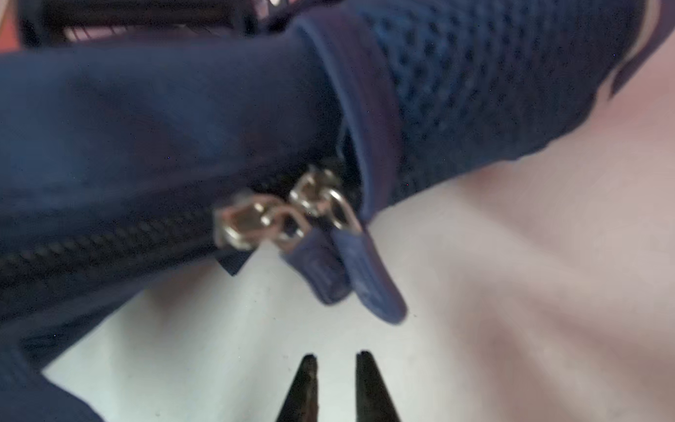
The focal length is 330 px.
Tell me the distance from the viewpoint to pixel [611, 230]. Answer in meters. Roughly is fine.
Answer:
0.14 meters
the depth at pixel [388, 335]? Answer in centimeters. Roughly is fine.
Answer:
15 centimeters
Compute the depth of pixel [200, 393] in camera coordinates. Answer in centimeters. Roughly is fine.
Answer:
18 centimeters
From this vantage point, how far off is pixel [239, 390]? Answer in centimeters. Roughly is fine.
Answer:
17 centimeters
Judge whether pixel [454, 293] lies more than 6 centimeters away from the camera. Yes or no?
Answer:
yes
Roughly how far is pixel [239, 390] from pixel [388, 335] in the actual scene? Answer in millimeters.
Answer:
80 millimeters
